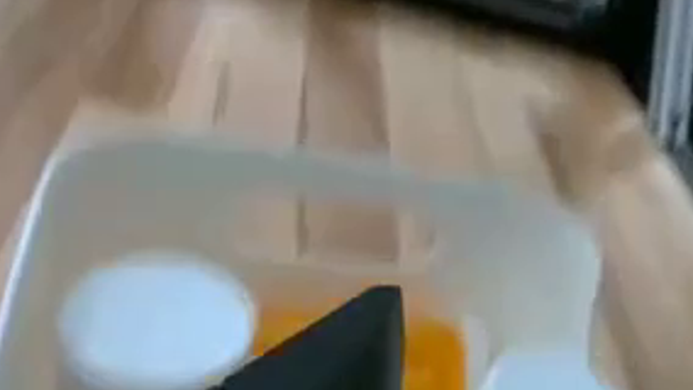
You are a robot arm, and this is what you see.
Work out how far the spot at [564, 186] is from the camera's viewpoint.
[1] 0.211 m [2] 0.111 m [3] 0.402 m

3

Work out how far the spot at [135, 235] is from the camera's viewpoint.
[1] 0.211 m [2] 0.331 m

1

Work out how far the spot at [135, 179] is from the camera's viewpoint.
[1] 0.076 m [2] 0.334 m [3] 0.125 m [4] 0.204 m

4

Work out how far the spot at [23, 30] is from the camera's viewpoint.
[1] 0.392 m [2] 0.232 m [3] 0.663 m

1

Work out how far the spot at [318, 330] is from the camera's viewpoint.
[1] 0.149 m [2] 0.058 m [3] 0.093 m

3

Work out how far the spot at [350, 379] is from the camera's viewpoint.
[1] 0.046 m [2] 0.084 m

2

